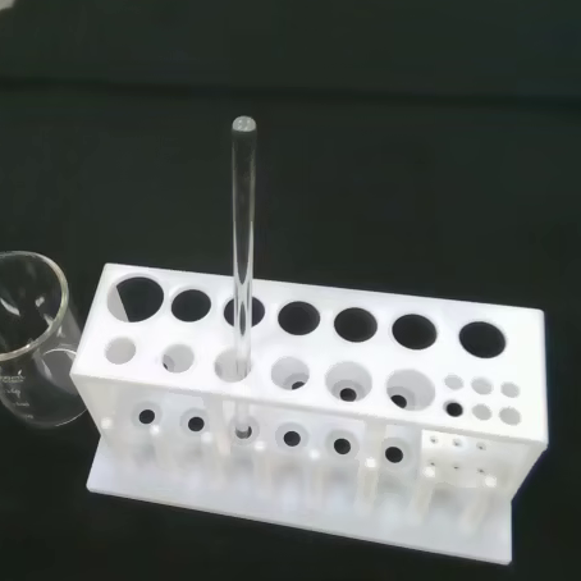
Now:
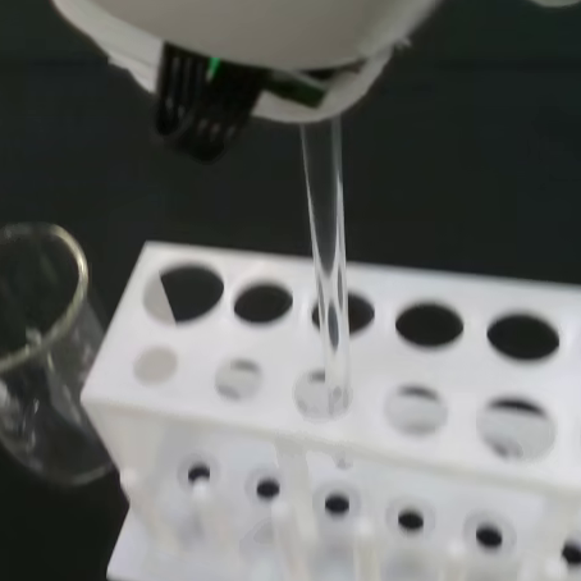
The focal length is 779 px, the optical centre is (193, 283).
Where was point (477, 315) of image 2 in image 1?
[329, 312]
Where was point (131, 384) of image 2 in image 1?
[104, 364]
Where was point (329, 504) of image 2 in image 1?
[238, 433]
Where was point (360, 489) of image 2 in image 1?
[258, 422]
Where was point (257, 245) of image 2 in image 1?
[180, 240]
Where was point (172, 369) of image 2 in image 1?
[132, 353]
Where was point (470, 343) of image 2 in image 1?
[323, 330]
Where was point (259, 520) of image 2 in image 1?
[191, 445]
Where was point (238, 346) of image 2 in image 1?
[176, 335]
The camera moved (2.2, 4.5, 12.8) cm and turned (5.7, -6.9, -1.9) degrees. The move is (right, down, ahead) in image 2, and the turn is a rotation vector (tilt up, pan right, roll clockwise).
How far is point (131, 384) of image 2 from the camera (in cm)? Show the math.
Match in image 1: (104, 364)
Lens distortion: small
Corrected for the turn = (104, 364) rotated by (-5.7, 6.9, 1.9) degrees = (194, 441)
Disparity in x = 194 - 131 = 63 px
Pixels from centre = 194 - 193 = 1 px
Depth = (focal length × move right - pixels from centre × move ahead) / disparity = (779 × 2.2 - 1 × 12.8) / 63 = (1713.8 - 12.8) / 63 = 1701 / 63 = 27.0 cm
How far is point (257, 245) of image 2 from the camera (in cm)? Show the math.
Match in image 1: (180, 240)
Lens distortion: small
Corrected for the turn = (180, 240) rotated by (-5.7, 6.9, 1.9) degrees = (274, 319)
Disparity in y = 319 - 245 = 74 px
Pixels from centre = 319 - 283 = 36 px
Depth = (focal length × move down - pixels from centre × move ahead) / disparity = (779 × 4.5 - 36 × 12.8) / 74 = (3505.5 - 460.8) / 74 = 3044.7 / 74 = 41.1 cm
